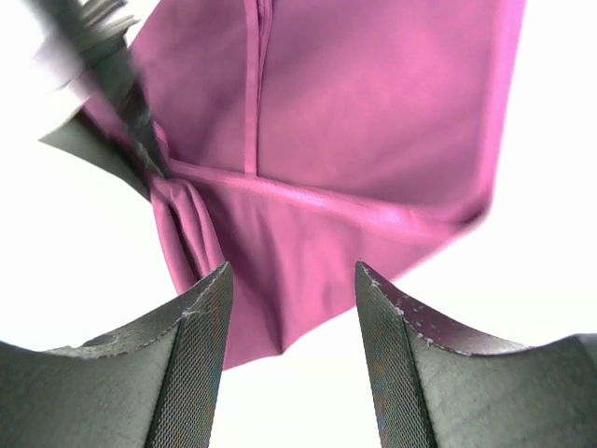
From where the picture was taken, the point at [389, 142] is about 0.21 m away.
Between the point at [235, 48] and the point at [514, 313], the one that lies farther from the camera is the point at [235, 48].
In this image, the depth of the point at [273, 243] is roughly 0.24 m.
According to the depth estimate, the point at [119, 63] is 0.16 m from the camera.
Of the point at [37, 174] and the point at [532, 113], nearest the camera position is the point at [532, 113].
